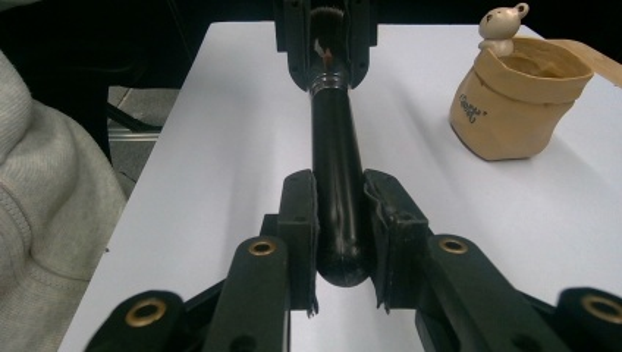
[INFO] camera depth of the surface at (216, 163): 0.256 m.
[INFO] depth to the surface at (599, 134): 0.300 m.
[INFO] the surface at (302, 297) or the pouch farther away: The pouch.
